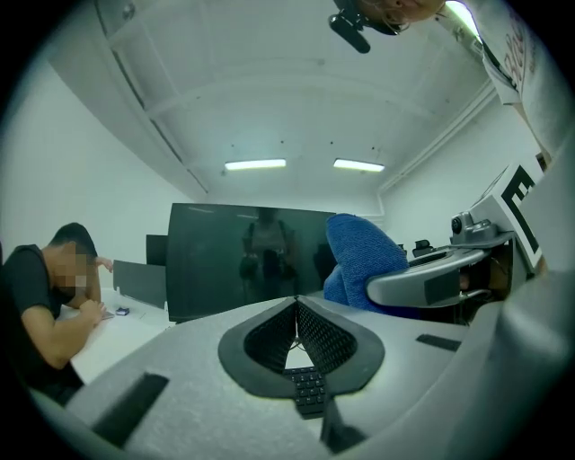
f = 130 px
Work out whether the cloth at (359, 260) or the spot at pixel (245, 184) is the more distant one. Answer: the spot at pixel (245, 184)
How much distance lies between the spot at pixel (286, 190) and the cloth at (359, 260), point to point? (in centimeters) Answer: 382.1 centimeters
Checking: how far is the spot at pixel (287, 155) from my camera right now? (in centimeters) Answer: 290.3 centimeters
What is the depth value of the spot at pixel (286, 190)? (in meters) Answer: 3.762 meters
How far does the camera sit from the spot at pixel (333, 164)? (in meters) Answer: 2.459 meters
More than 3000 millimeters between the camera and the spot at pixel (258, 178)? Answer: yes
